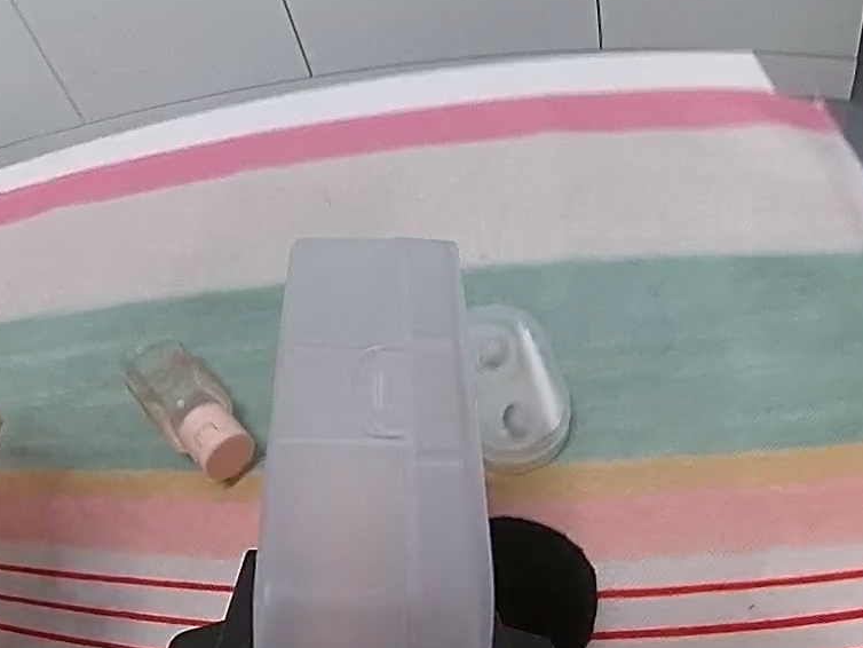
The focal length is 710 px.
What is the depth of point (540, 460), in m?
0.227
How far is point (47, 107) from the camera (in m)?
1.190
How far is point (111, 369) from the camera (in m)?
0.305
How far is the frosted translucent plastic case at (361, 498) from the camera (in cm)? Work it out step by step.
Actual span ≈ 2.6 cm
Opposite edges: (261, 498), (485, 498)
Apparent span = 485 - 261 = 224 px
Depth = focal length × actual span / apparent span = 710 × 2.6 / 224 = 8.2 cm
